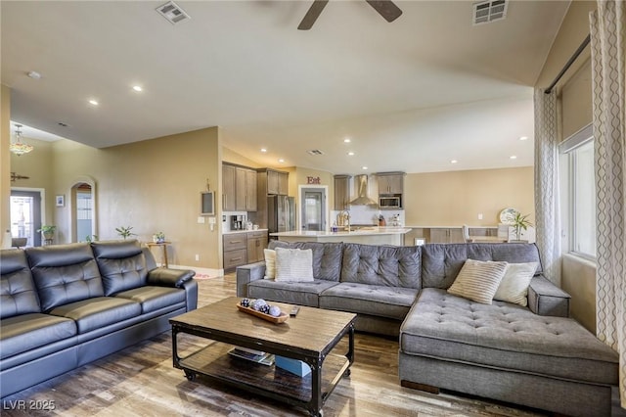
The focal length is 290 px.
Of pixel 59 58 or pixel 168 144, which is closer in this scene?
pixel 59 58

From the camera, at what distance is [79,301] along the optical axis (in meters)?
2.62

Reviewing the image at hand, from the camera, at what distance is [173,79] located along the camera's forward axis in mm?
4023

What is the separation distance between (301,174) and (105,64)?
554cm

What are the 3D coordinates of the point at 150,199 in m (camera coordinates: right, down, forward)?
(-3.68, -0.21, 6.64)

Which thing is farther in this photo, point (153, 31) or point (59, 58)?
point (59, 58)

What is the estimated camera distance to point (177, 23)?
2.92 metres

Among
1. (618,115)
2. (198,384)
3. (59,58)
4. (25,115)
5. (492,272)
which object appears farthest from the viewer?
(25,115)

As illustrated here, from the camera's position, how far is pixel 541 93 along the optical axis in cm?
329

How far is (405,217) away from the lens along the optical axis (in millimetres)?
8891

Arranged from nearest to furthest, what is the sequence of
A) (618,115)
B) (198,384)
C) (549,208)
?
(618,115) → (198,384) → (549,208)

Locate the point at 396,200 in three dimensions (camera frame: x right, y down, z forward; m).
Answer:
(2.53, -0.25, 8.88)

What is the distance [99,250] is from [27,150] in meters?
4.92

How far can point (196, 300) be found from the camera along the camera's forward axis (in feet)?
10.8

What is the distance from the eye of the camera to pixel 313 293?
10.2 feet

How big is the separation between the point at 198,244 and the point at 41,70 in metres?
3.57

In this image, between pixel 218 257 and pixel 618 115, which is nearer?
pixel 618 115

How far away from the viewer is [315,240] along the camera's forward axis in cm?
503

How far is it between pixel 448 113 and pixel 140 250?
16.1 ft

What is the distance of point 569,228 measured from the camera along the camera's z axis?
2998 mm

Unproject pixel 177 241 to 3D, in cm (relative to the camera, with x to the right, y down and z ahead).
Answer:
(-290, 70, 627)

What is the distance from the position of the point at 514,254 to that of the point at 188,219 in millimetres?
5640

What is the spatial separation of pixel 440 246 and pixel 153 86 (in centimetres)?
442
